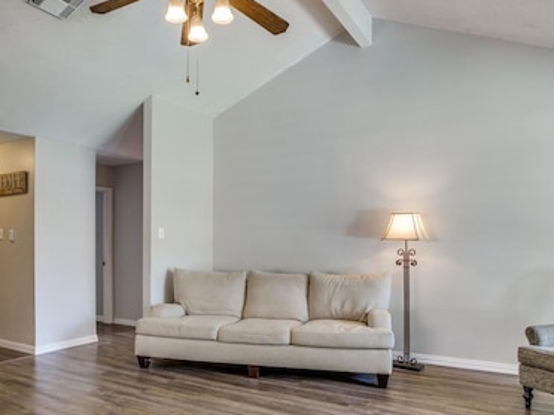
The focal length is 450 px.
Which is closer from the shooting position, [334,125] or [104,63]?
[104,63]

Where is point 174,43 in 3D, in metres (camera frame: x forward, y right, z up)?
(4.14, -0.94, 1.48)

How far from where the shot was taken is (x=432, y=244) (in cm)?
431

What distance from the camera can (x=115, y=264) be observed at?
6.28 m

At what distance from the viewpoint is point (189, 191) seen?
200 inches

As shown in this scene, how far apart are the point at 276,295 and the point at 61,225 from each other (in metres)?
2.53

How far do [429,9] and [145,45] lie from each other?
2500mm

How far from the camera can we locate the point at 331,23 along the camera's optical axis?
4636 millimetres

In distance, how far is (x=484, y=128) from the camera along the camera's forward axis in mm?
4182

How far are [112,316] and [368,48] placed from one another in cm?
485

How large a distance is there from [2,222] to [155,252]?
1.91 meters

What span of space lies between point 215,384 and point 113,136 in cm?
308

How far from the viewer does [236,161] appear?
5.35 meters

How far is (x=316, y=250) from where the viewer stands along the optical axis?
483 centimetres

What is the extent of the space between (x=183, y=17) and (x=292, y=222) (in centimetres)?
288

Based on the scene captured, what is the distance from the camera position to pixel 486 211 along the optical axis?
162 inches

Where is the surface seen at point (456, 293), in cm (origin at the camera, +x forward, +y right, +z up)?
(419, 167, -81)

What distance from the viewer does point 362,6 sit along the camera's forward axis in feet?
14.4

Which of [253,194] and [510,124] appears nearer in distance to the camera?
[510,124]

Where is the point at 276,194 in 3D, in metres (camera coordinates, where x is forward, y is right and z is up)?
(5.09, -0.02, 0.14)

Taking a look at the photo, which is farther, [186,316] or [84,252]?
[84,252]
